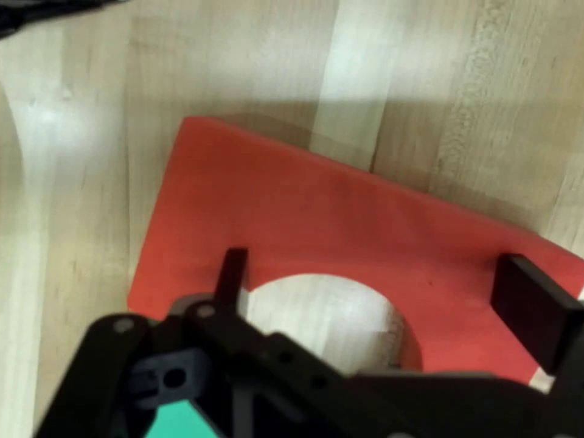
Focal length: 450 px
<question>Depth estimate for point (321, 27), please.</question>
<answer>17.6 centimetres.</answer>
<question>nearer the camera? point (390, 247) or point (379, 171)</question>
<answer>Point (390, 247).</answer>
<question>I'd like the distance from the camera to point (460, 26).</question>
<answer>17.3 centimetres.</answer>
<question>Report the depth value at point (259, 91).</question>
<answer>18.2 centimetres.</answer>
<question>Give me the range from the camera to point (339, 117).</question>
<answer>18.3 centimetres.</answer>
